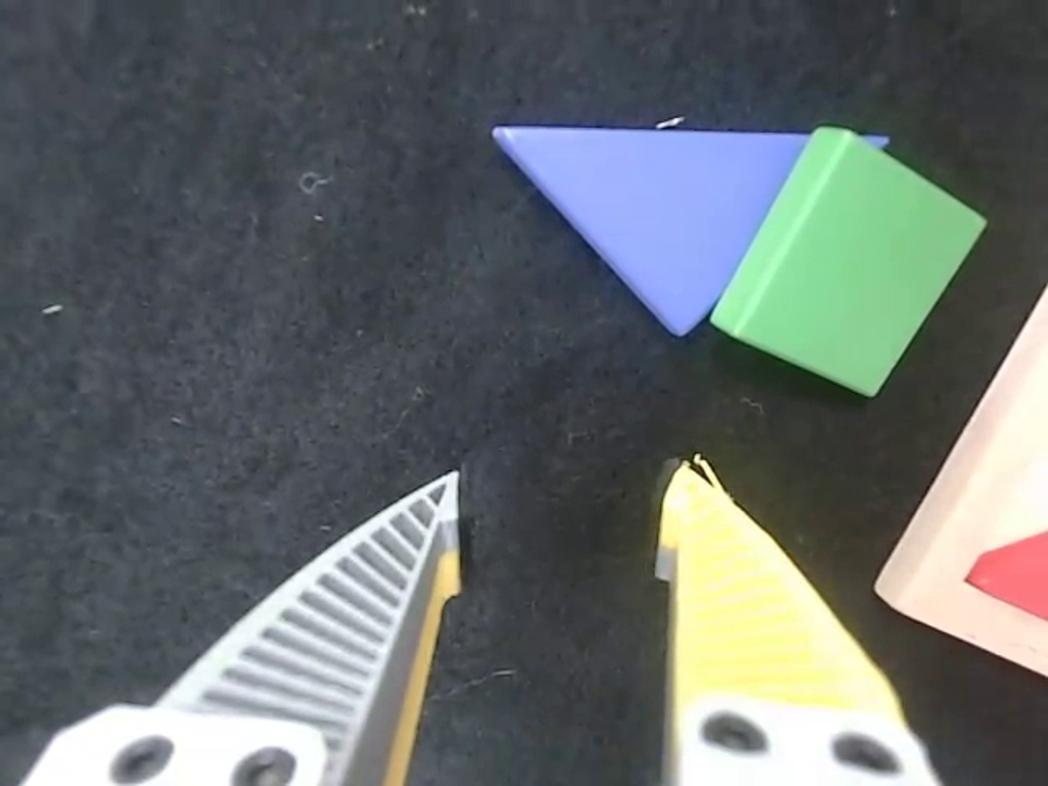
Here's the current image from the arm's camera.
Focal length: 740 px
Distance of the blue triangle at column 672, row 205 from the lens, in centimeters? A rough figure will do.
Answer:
13 cm
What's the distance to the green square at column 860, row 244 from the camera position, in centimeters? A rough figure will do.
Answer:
12 cm
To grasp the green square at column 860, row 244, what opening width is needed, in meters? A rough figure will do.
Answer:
0.03 m
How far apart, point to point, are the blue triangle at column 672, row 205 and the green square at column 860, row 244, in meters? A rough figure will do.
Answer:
0.03 m
